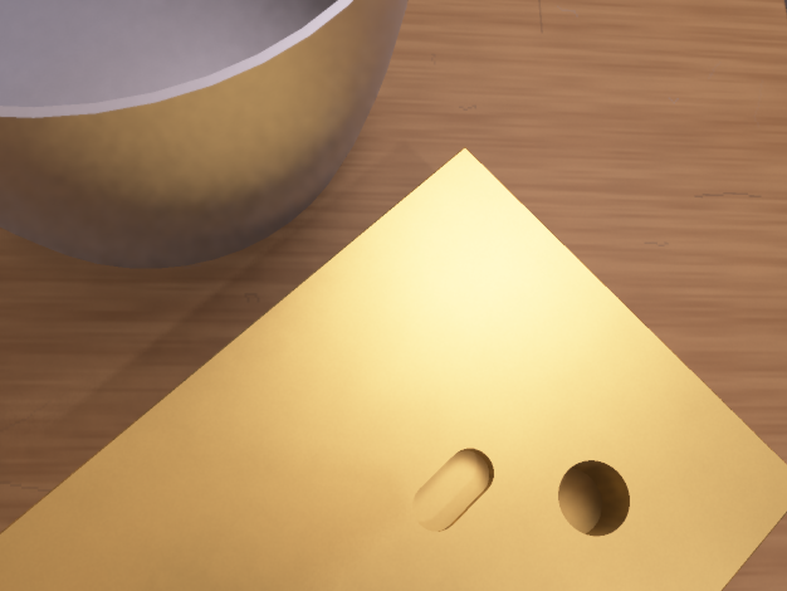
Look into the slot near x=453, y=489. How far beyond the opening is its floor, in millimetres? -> 6
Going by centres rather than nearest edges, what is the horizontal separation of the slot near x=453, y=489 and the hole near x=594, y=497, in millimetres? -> 37
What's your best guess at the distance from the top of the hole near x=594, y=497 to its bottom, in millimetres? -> 21
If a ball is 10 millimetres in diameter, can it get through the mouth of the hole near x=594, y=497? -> yes
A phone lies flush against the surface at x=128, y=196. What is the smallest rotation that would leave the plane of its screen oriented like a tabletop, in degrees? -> 87
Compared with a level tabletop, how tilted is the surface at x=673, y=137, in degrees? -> 0
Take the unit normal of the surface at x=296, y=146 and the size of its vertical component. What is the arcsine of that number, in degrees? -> 3
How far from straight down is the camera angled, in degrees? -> 18
